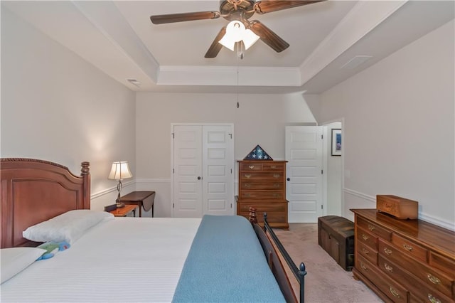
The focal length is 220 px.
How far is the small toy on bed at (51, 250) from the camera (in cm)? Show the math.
Edge pixels: (37, 260), (70, 244)
Actual size ≈ 26.7 cm
Size in the image = √((70 − 37)² + (260 − 244)²) = 37 px
Distance from the camera = focal length × actual size / size in the image = 220 × 26.7 / 37 = 158.8 cm
